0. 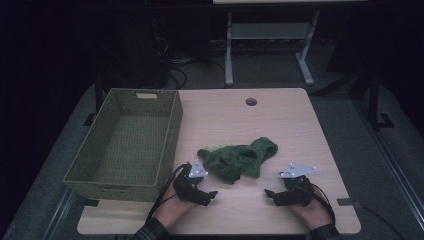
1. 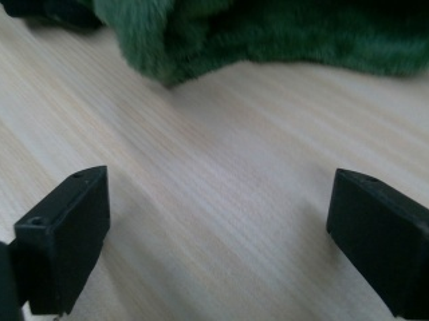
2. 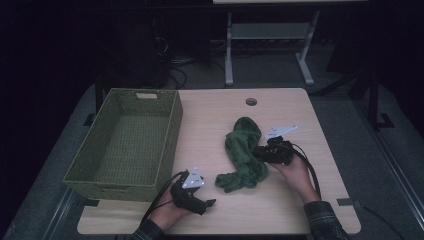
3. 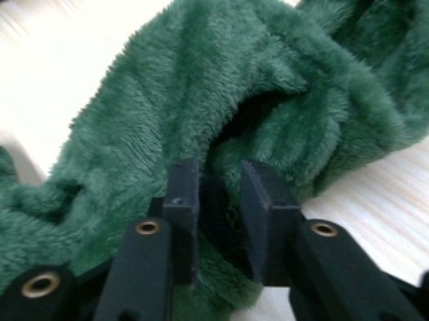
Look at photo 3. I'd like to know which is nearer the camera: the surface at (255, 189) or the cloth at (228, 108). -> the surface at (255, 189)
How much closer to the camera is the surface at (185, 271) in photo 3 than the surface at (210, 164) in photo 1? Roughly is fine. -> 4 centimeters
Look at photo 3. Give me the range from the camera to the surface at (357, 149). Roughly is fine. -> 12 centimeters
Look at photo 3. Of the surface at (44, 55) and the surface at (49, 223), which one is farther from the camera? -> the surface at (44, 55)
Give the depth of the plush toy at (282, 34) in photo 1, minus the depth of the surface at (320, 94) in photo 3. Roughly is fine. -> 2 centimeters
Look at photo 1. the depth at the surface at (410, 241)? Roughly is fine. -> 7 centimeters
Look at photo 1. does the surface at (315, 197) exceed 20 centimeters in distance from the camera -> no
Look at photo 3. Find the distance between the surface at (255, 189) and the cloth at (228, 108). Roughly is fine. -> 4 centimeters
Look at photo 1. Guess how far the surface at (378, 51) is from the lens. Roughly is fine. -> 14 centimeters
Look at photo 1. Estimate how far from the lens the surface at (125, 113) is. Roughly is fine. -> 12 centimeters
